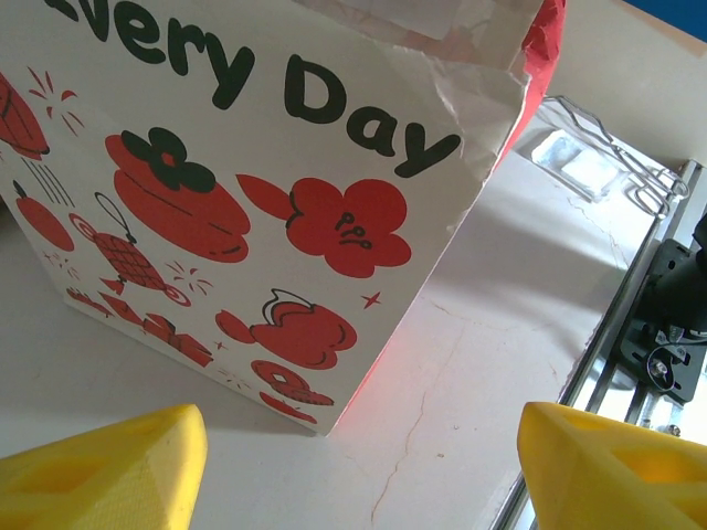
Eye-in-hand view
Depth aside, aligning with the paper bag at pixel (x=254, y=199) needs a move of thirty-two millimetres to the left and thirty-three millimetres up.
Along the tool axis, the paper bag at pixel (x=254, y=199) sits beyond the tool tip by fifty-eight millimetres.
